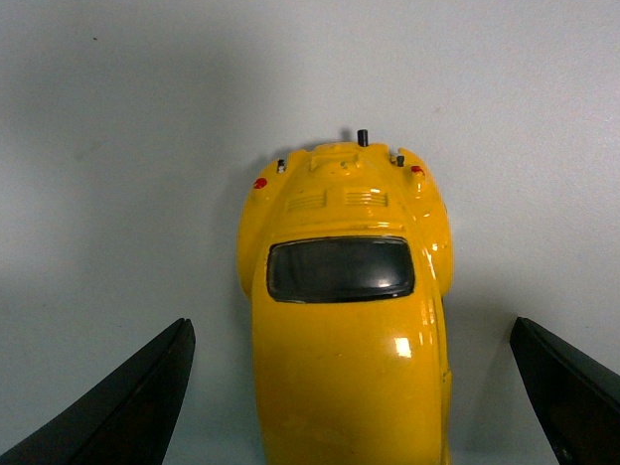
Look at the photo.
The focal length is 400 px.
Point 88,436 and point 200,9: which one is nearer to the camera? point 88,436
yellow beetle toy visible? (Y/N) Y
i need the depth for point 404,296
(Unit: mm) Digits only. 71
